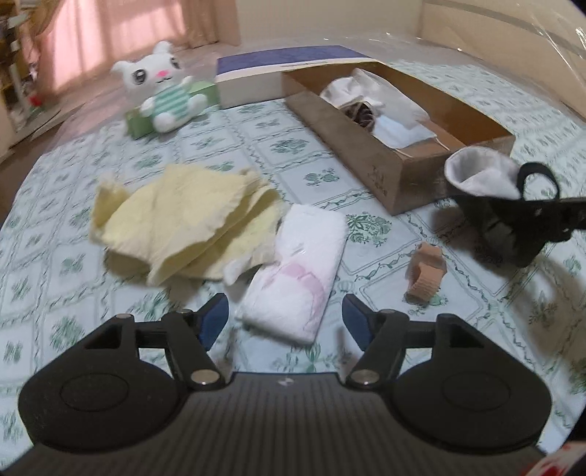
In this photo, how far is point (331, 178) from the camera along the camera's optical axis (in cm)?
29.8

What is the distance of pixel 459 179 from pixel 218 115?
1.360 ft

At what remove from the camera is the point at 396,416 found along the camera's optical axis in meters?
0.05

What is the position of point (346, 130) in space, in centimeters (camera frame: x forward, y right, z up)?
(28.3, 6.7, 11.2)

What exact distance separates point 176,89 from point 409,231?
42.8 centimetres

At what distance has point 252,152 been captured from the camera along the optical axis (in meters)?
0.35

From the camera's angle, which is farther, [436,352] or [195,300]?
[195,300]

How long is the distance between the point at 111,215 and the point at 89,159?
0.30 metres

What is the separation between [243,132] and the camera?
0.40 metres

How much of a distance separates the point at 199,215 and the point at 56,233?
24.0 cm

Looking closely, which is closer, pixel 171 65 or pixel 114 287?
pixel 114 287

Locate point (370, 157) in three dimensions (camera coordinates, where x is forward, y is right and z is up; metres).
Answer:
(0.256, 0.084, 0.074)

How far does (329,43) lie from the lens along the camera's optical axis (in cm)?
95.3

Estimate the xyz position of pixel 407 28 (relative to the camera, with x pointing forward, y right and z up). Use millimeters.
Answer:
(1255, 785, 1312)

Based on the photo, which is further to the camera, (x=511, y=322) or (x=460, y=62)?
(x=460, y=62)

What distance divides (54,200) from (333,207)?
0.43 metres

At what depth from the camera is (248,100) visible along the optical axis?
18.81 inches

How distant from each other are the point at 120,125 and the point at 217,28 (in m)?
1.45

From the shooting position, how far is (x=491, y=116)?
0.41 m

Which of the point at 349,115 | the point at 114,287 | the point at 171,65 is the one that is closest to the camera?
the point at 114,287

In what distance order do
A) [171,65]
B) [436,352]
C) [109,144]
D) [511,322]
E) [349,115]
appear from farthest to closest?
[109,144]
[171,65]
[349,115]
[511,322]
[436,352]

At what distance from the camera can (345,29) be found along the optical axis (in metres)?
1.18

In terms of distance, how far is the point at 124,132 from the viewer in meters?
0.47
